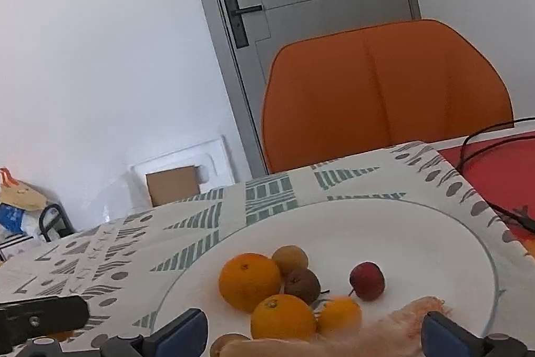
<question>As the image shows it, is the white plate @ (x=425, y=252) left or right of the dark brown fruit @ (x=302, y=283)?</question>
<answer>Right</answer>
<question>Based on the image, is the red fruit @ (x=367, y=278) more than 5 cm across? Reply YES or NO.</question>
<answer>NO</answer>
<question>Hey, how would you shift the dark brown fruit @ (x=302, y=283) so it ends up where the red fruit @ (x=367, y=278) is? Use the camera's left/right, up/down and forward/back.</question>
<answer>4.1 cm right, 0.4 cm up, 0.9 cm back</answer>
